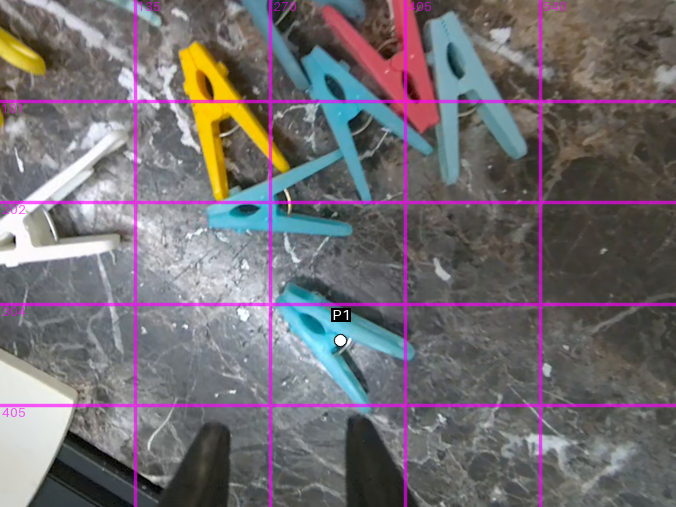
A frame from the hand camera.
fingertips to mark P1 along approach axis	3 inches.
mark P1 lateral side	Right.
